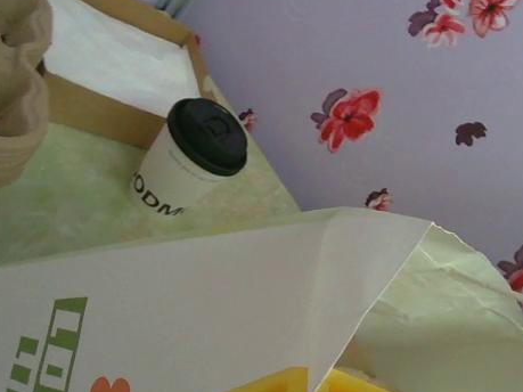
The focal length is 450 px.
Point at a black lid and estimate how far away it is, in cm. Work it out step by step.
Position in the image: (207, 133)
Endpoints: (177, 103), (241, 168)
Apparent size = sqrt((241 - 177)^2 + (168 - 103)^2) = 91 px
Actual size ≈ 8.4 cm
Depth = focal length * actual size / apparent size = 450 * 8.4 / 91 = 41.5 cm
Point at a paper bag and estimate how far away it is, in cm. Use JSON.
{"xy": [145, 329], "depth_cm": 15.3}
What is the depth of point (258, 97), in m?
0.76
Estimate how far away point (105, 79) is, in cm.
50.5
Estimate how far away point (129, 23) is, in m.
0.60
